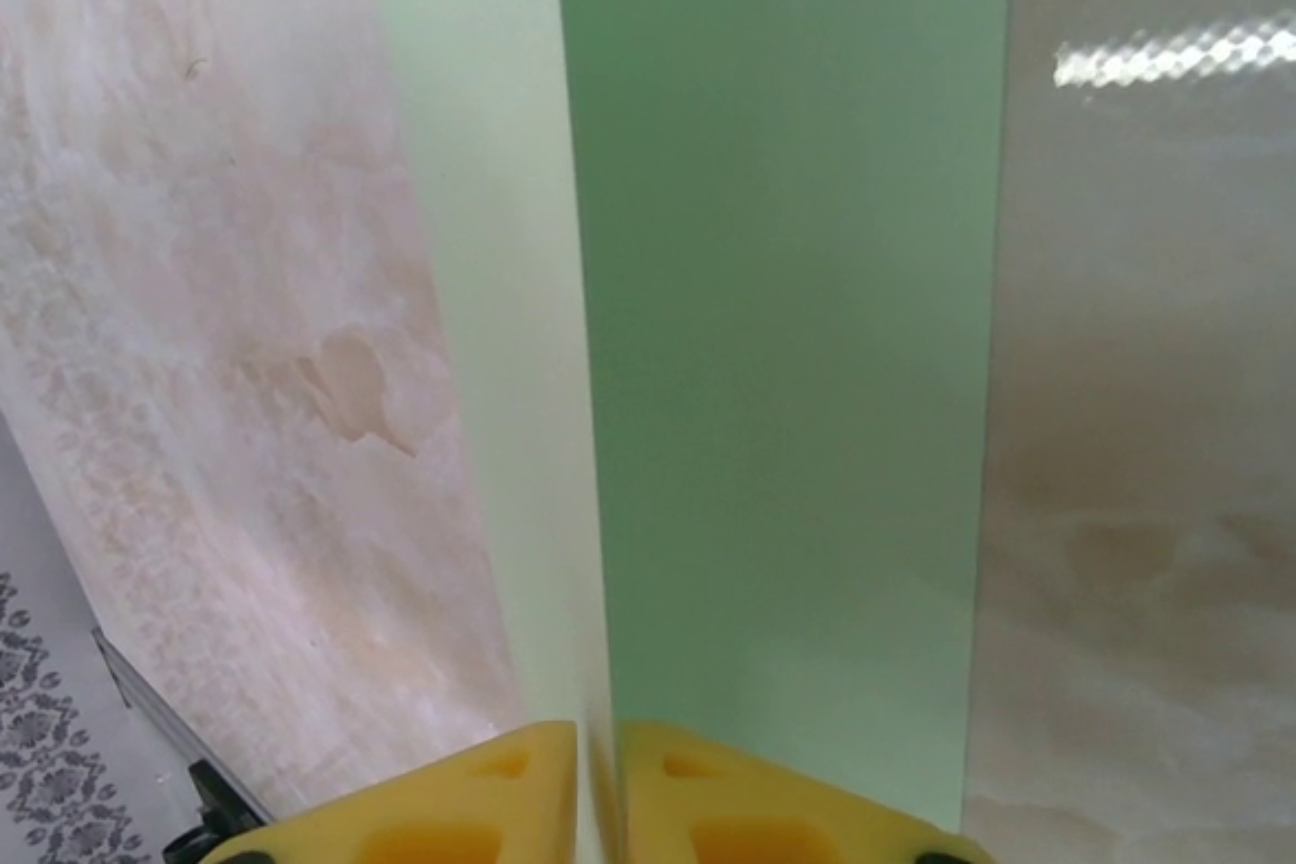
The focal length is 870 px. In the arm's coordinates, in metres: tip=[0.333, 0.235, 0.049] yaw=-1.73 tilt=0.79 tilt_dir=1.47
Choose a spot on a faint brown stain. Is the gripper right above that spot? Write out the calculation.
Faint brown stain: at (344, 378)
Going straight down, the gripper lands at: (761, 629)
Offset right in the picture ≈ -0.116 m
Offset up in the picture ≈ -0.004 m
Picture right, in the arm's axes = (cos(yaw), sin(yaw)) = (cos(-1.73), sin(-1.73)) = (-0.159, -0.987)
Picture up, in the arm's axes = (-sin(yaw), cos(yaw)) = (0.987, -0.159)
Move = offset right × picture right + offset up × picture up = -0.116 × (-0.159, -0.987) + (-0.004) × (0.987, -0.159) = (0.014, 0.115) m
Target = tip + move = (0.333, 0.235) + (0.014, 0.115) = (0.347, 0.350) m
Length of the move = √(0.014² + 0.115²) = 0.116 m
Lined up (within 0.02 m)? 0.116 ≥ 0.02, so no
